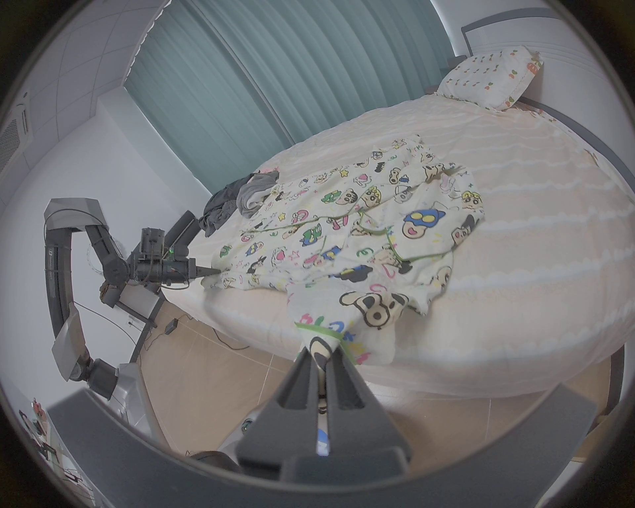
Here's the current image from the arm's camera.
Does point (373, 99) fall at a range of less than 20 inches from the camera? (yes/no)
no

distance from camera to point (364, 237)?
9.5 inches

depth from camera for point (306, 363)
2.7 inches

